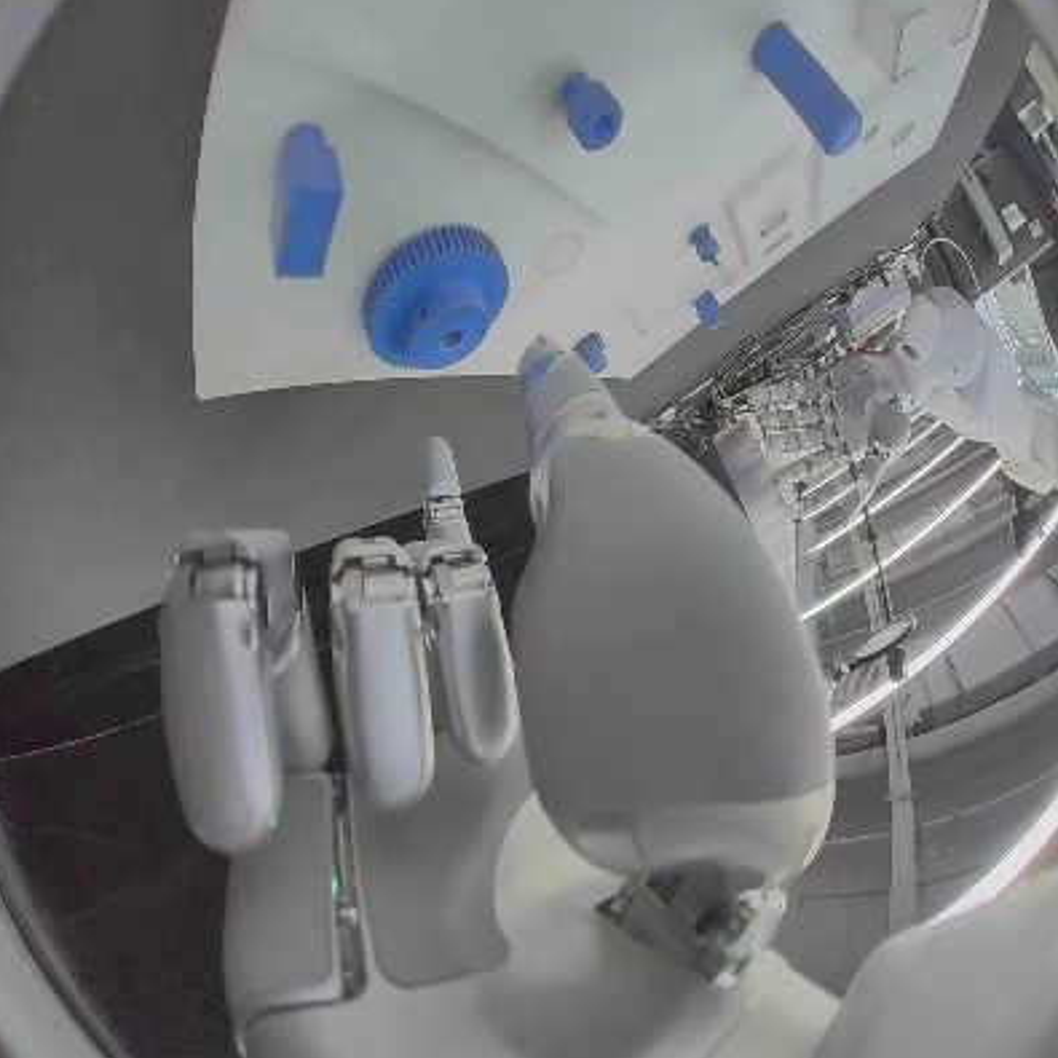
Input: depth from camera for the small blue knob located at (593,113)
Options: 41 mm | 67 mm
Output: 67 mm
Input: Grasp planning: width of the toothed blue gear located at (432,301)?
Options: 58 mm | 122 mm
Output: 58 mm
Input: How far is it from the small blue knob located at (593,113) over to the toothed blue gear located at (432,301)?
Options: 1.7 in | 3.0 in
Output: 3.0 in
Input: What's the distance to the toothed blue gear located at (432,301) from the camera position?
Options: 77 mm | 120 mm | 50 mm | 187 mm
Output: 120 mm
